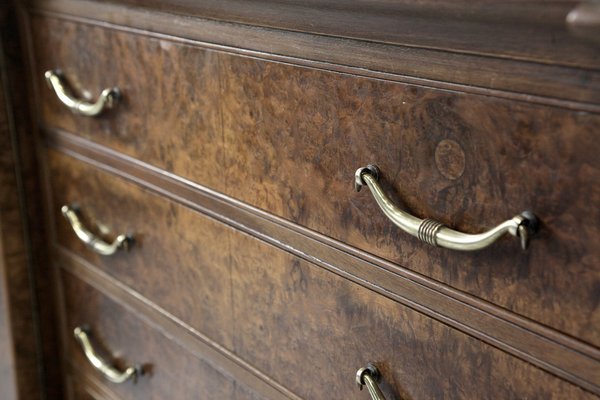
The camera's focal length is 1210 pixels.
Input: I want to know how far the brass hardware at pixel 438,229 is from the camera. Round it.
Output: 76 centimeters
